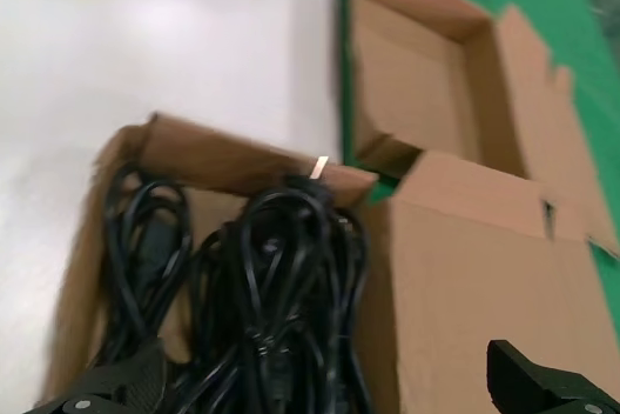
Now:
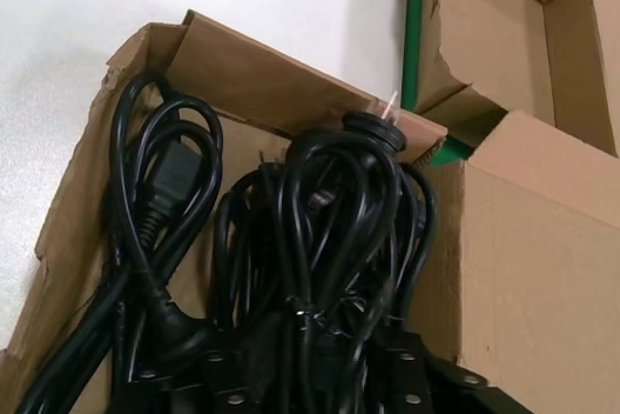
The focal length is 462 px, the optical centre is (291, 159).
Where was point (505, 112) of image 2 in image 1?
[422, 151]
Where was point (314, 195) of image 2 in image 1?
[264, 244]
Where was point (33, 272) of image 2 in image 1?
[50, 335]
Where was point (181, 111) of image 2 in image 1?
[155, 190]
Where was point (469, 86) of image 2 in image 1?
[392, 135]
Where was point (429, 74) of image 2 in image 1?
[361, 126]
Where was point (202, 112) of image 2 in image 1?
[172, 188]
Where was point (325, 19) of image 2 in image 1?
[270, 89]
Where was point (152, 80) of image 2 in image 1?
[131, 170]
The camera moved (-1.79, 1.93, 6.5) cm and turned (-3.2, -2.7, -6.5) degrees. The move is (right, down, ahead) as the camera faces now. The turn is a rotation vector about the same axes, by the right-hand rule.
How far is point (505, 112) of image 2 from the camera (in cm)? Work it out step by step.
In image 1: (422, 151)
Lens distortion: small
Without the rotation = (422, 151) rotated by (3.2, 2.7, 6.5) degrees = (448, 141)
Shift in x = 448 - 505 = -57 px
Pixels from centre = 448 - 291 = 157 px
Depth = (focal length · move right - pixels from centre · move ahead) / shift = (462 · (-1.79) - 157 · 6.5) / (-57) = (-826.98 - 1020.5) / (-57) = -1847.48 / (-57) = 32.4 cm
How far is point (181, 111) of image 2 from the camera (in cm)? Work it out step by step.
In image 1: (155, 190)
Lens distortion: small
Without the rotation = (155, 190) rotated by (3.2, 2.7, 6.5) degrees = (177, 150)
Shift in y = 150 - 111 = 39 px
Pixels from centre = 150 - 159 = -9 px
Depth = (focal length · move down - pixels from centre · move ahead) / shift = (462 · 1.93 - (-9) · 6.5) / 39 = (891.66 - (-58.5)) / 39 = 950.16 / 39 = 24.4 cm
